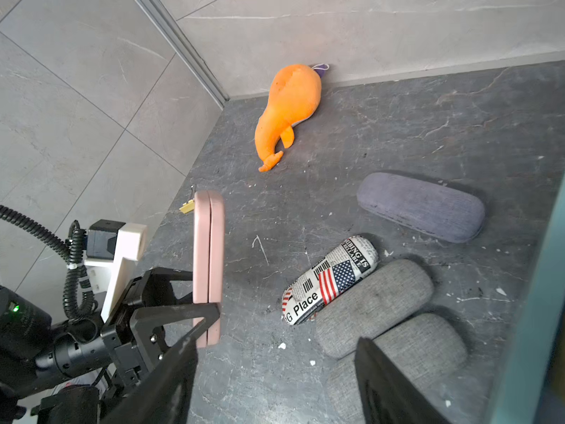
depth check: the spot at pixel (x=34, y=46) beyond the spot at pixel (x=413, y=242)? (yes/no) yes
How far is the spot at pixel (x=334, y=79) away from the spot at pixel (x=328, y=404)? around 59.1 cm
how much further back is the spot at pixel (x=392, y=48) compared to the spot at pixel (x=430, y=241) around 13.8 cm
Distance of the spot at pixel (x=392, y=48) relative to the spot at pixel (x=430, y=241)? around 36.4 cm
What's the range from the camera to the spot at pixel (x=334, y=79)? around 56.8 cm
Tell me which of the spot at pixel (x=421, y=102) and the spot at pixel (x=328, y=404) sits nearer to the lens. the spot at pixel (x=328, y=404)
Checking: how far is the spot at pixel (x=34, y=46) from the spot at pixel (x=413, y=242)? around 79.0 cm
